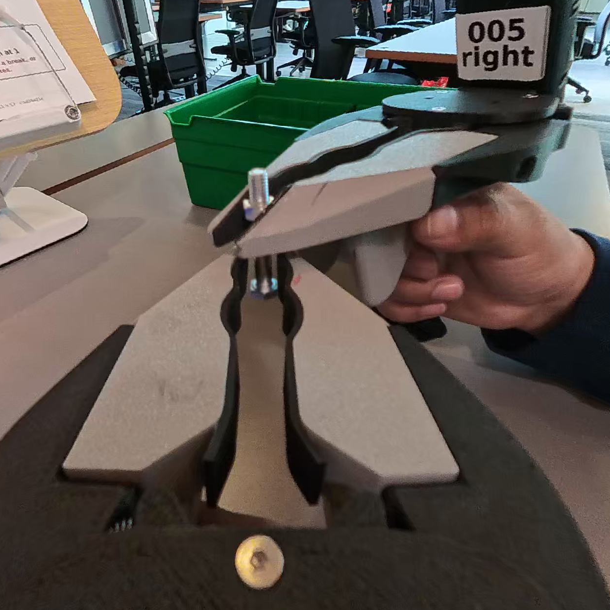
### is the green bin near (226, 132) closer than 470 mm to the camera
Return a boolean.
True

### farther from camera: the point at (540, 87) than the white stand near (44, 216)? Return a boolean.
False

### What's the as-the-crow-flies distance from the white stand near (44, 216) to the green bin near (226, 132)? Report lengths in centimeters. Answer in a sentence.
The white stand near (44, 216) and the green bin near (226, 132) sit about 22.3 cm from each other.

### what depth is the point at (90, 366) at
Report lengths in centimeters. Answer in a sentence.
The camera is separated from the point at (90, 366) by 7.9 cm.

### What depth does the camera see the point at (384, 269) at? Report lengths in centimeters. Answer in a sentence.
The camera sees the point at (384, 269) at a depth of 15.7 cm.

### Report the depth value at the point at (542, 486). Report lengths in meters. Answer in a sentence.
From the lens, the point at (542, 486) is about 0.068 m away.

